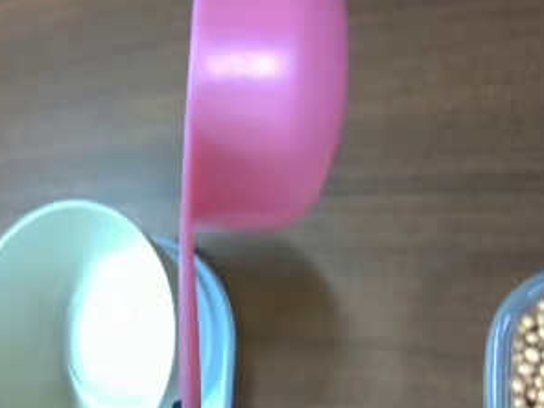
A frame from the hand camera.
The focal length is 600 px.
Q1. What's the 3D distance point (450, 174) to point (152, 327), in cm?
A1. 21.8

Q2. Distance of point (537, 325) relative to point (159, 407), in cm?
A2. 19.2

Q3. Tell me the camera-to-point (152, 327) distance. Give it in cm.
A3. 40.0

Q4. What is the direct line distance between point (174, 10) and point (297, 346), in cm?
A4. 29.8

